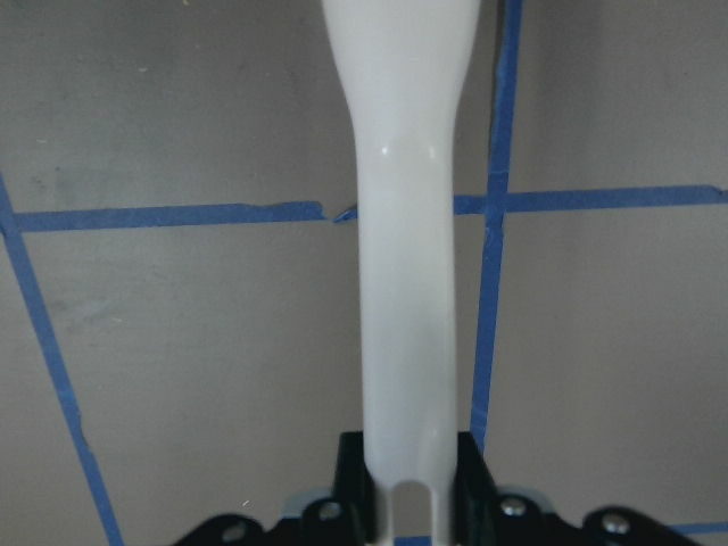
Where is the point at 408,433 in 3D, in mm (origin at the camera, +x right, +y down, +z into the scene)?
(11, 40, 134)

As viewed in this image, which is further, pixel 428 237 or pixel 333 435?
pixel 333 435

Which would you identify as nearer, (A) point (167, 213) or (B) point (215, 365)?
(A) point (167, 213)

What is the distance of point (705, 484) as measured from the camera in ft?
1.111

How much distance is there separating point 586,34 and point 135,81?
0.191 m

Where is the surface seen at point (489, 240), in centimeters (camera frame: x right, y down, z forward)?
(6.1, -1.7, 26.0)

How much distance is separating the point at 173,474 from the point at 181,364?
8.6 cm

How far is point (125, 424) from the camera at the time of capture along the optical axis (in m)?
0.311

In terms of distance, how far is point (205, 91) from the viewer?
0.753 feet

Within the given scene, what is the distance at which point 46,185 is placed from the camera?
0.247 m

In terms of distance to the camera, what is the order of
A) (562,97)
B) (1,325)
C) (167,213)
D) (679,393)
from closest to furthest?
(562,97), (167,213), (1,325), (679,393)

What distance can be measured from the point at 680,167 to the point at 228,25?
21.3cm

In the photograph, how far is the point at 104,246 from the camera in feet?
0.857

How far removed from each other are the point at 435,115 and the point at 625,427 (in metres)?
0.265

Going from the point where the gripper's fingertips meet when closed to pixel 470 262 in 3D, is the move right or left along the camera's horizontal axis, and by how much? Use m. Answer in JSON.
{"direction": "right", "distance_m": 0.041}

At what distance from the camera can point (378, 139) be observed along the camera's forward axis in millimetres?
133

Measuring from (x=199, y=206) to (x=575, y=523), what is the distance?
31.3 centimetres

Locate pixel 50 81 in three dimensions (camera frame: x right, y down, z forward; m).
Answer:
(-0.136, -0.084, 0.227)

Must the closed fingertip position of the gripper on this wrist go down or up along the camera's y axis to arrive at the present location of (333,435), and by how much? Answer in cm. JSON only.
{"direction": "down", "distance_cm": 3.8}

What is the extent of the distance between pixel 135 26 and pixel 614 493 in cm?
37.4

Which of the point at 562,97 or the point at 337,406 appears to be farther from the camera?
the point at 337,406

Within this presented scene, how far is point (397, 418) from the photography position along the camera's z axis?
5.25 inches

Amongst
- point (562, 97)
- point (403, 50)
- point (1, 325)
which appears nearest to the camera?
point (403, 50)

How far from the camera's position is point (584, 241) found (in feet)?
0.858

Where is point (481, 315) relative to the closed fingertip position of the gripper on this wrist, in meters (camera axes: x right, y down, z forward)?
(0.049, -0.036, 0.120)

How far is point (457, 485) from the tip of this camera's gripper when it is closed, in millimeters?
26

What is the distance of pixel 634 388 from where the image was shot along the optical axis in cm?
30.3
